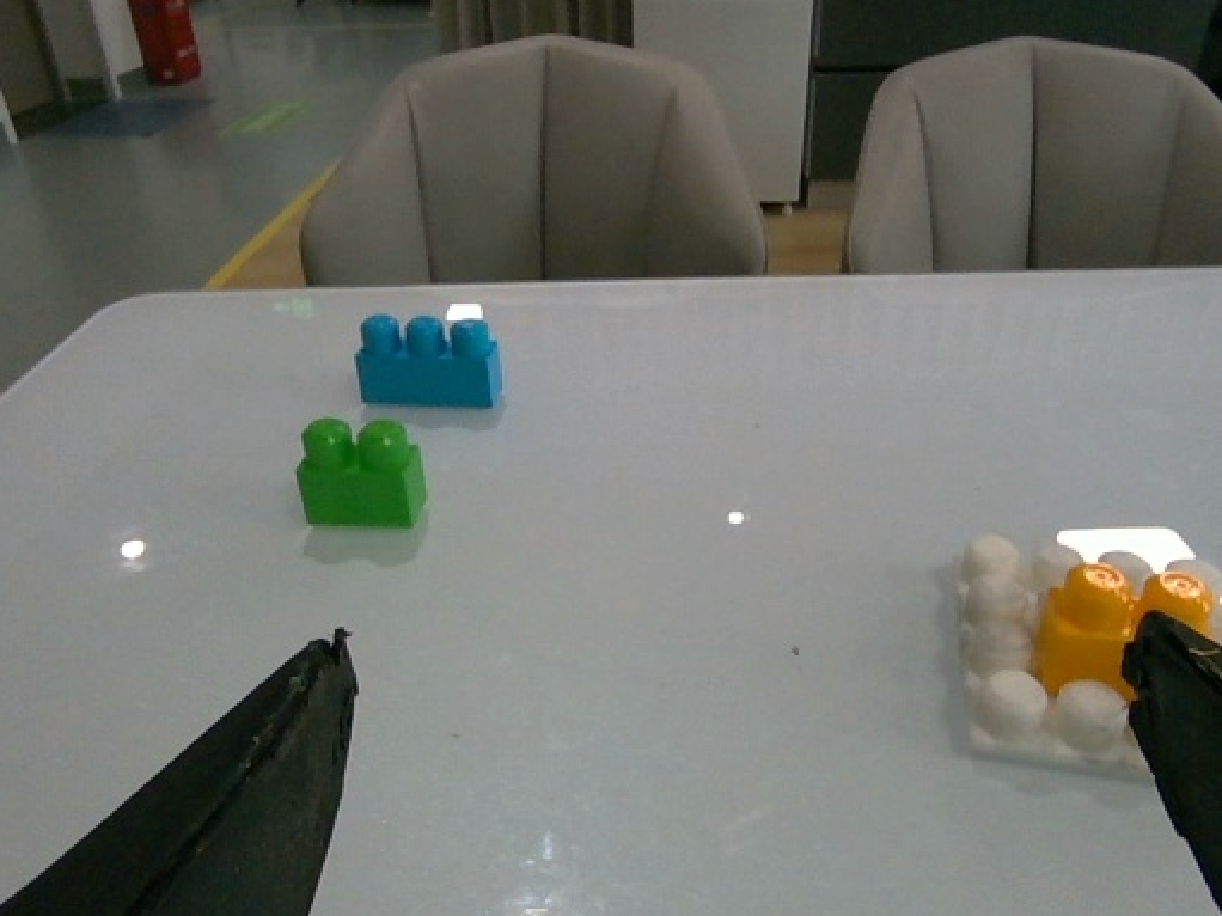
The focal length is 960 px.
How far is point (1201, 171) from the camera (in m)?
0.998
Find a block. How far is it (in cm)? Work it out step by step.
Location: (429, 367)
Edge pixels: (357, 357), (498, 364)
Size in the image = √((498 − 357)² + (364 − 357)²) = 141 px
Real size ≈ 10.0 cm
Depth = focal length × real size ÷ size in the image = 960 × 10.0 ÷ 141 = 68.1 cm
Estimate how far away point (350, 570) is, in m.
0.521
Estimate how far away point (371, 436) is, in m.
0.535
